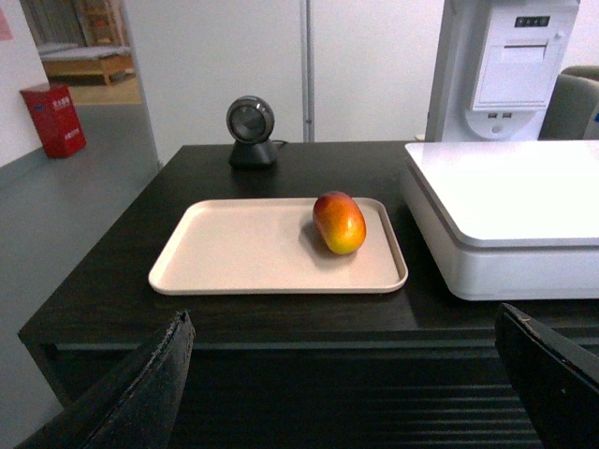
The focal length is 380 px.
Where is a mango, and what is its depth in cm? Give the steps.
Position in the image: (339, 224)
Edge pixels: (319, 233), (362, 212)
Size in the image = √((362 − 319)² + (233 − 212)²) = 48 px
Physical size ≈ 6.1 cm
Distance = focal length × physical size ÷ size in the image = 380 × 6.1 ÷ 48 = 48.3 cm
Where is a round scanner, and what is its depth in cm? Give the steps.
Position in the image: (251, 131)
Edge pixels: (250, 95), (253, 167)
Size in the image = √((253 − 250)² + (167 − 95)²) = 72 px
Physical size ≈ 13.6 cm
Distance = focal length × physical size ÷ size in the image = 380 × 13.6 ÷ 72 = 71.8 cm
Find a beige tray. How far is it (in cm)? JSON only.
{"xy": [235, 253], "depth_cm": 49.4}
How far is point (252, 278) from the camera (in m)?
0.45
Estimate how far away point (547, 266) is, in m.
0.36
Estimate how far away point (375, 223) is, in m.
0.55
